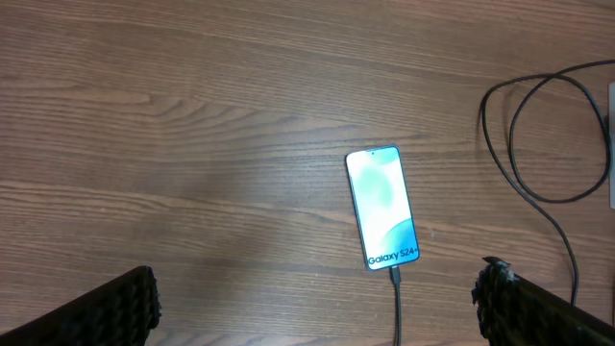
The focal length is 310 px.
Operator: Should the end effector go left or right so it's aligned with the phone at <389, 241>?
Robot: right
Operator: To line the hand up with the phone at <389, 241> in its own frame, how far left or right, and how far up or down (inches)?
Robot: 4 to the right, 8 down
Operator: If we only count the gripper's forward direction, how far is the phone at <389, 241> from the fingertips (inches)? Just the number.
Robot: 10
